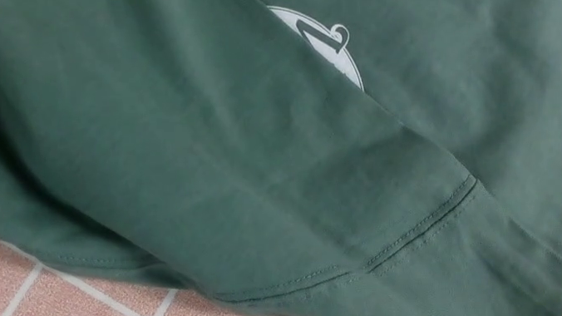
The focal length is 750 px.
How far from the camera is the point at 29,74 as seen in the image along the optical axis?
25.3cm

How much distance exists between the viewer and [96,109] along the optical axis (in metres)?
0.260

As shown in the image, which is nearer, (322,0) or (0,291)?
(0,291)

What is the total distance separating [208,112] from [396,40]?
0.087 metres

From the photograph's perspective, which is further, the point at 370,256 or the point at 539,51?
the point at 539,51

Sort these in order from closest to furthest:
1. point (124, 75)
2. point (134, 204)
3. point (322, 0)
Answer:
point (134, 204) < point (124, 75) < point (322, 0)

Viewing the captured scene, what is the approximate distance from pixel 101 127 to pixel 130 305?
71 millimetres

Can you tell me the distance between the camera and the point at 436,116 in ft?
1.049

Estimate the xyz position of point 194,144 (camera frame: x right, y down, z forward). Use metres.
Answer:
(-0.033, -0.005, 0.285)

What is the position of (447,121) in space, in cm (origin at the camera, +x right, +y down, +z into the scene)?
(7.0, -1.5, 32.0)

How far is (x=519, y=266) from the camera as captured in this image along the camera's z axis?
30.7 cm

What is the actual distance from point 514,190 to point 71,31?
0.618ft

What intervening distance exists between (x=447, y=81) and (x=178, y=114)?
11.5 centimetres

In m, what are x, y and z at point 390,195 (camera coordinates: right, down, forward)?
(0.044, 0.015, 0.305)

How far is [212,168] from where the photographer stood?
276 mm

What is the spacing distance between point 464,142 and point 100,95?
0.152m

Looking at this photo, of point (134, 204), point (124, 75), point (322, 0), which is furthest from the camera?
point (322, 0)

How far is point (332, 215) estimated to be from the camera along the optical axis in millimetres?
300

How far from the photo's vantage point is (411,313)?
29.2cm

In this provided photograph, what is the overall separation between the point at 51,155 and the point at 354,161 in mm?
120

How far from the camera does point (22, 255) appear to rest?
0.279m

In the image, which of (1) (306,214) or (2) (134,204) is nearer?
(2) (134,204)

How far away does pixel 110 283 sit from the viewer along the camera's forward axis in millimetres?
284
